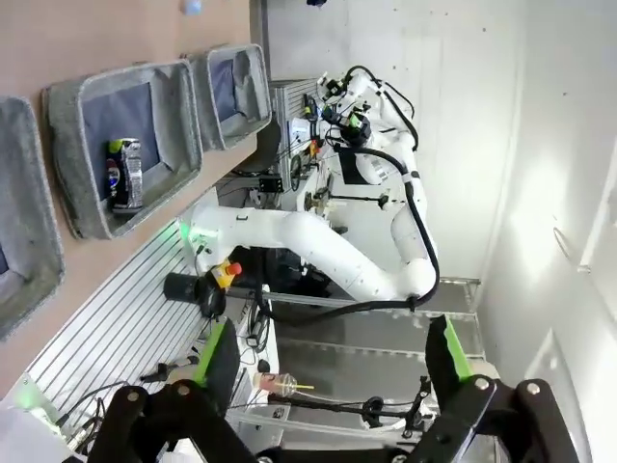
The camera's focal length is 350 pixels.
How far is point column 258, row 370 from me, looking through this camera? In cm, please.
135cm
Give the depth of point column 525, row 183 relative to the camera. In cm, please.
270cm
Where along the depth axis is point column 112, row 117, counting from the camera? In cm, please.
46cm
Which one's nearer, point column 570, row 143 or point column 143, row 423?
point column 143, row 423
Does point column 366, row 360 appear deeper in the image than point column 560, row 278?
yes
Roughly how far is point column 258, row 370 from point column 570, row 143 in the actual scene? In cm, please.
243cm
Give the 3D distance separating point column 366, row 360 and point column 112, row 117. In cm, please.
322cm
